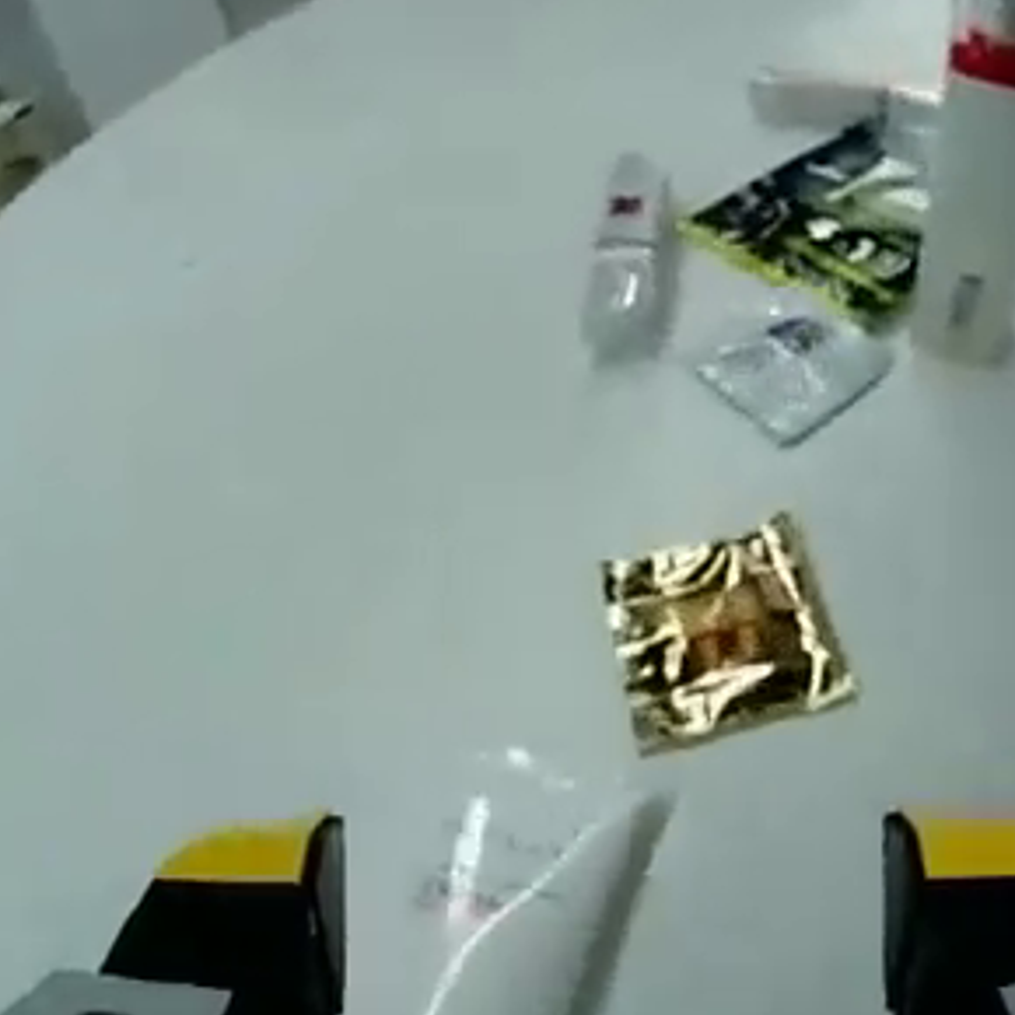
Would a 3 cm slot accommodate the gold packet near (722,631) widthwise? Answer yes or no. No.
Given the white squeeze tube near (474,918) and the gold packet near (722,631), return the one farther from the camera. The gold packet.
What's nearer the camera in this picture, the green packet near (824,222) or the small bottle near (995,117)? The small bottle.
